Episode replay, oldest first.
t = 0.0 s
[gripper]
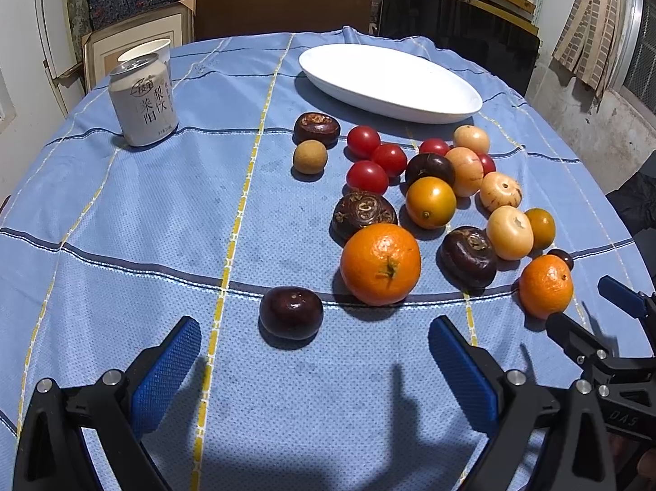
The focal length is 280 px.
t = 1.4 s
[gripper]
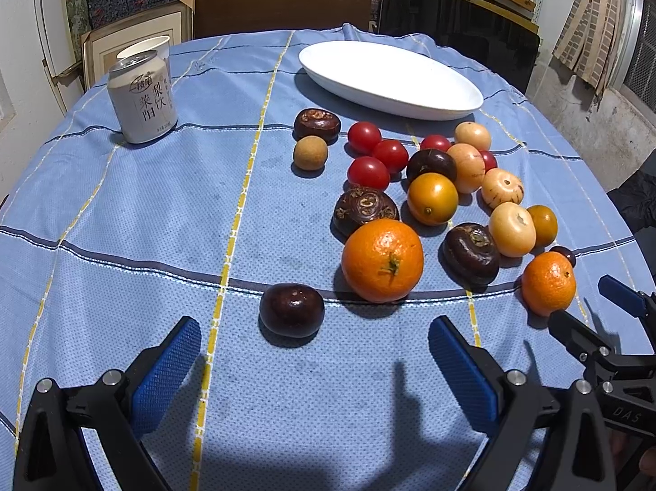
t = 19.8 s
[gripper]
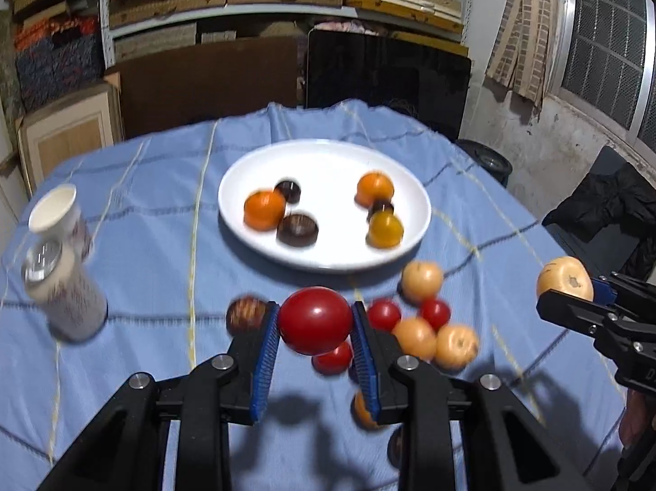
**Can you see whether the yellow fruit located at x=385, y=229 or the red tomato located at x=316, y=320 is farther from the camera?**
The yellow fruit.

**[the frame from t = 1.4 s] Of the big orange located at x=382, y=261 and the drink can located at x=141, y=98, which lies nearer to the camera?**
The big orange.

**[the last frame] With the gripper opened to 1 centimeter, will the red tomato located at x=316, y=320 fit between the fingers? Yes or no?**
No.

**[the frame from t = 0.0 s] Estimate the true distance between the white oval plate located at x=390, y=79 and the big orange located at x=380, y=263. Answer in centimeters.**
Around 35.3 centimeters.

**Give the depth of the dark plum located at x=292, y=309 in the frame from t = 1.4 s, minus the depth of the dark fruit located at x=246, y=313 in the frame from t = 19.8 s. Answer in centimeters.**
-9.0 centimeters.

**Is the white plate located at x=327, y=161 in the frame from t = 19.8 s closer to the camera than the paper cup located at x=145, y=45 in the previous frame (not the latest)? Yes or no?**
No.

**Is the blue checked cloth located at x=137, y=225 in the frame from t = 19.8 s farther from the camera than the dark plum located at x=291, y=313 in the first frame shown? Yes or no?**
Yes.

